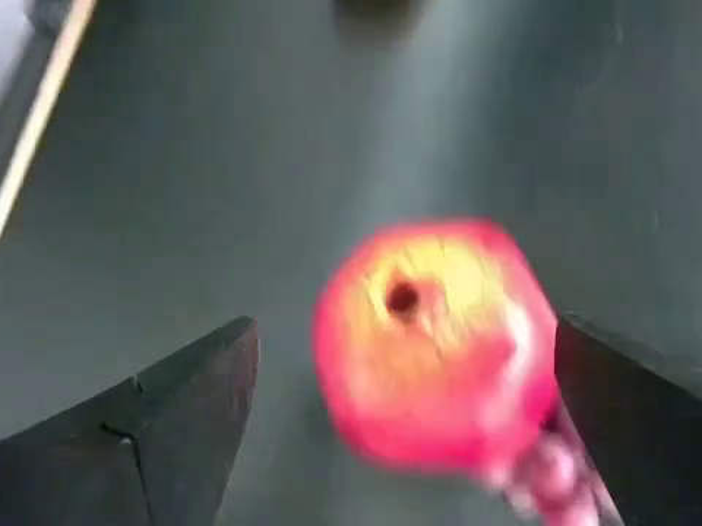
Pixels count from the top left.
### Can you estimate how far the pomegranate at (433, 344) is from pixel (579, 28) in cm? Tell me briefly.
Looks like 17.8 cm.

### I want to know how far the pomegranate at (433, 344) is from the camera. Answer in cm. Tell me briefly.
Roughly 12.5 cm.

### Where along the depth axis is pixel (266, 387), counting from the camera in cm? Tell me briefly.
Approximately 20.2 cm.

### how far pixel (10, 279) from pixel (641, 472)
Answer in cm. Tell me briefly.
Just about 25.3 cm.

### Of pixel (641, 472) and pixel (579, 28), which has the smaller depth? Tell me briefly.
The closer one is pixel (641, 472).

